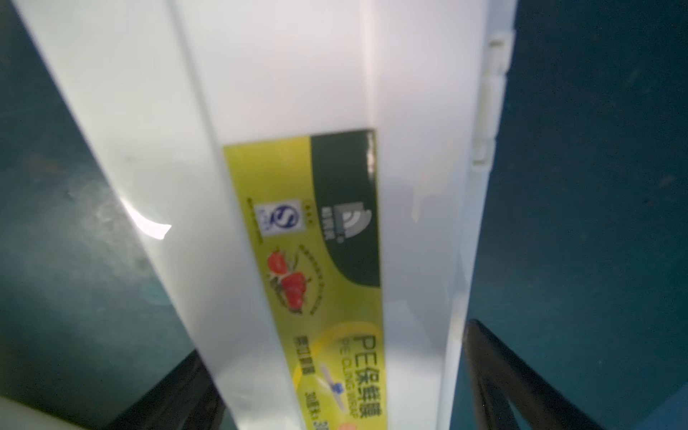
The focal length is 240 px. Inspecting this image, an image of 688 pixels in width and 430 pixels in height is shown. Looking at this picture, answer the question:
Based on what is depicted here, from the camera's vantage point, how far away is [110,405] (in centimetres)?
12.3

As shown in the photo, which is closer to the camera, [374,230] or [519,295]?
[374,230]

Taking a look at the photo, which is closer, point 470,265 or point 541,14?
point 541,14

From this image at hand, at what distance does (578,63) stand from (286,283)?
112mm

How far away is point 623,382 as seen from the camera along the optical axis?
158mm

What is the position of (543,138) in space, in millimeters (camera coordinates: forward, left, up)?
(87, -72, 23)

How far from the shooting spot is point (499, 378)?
0.076 m

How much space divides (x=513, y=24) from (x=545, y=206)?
6.6 cm

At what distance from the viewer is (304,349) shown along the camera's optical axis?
0.075m

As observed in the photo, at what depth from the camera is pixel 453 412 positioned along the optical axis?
0.154 m

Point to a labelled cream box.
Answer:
[279, 74]

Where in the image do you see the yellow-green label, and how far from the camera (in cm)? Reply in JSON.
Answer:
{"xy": [324, 261], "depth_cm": 6.4}

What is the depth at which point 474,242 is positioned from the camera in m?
0.102

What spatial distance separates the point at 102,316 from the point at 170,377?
0.201ft

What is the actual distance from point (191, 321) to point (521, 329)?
0.153 m

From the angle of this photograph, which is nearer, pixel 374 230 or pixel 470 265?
pixel 374 230

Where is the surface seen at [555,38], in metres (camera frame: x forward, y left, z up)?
(0.075, -0.066, 0.049)

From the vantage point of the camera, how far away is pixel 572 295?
0.398 feet

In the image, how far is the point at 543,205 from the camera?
99mm
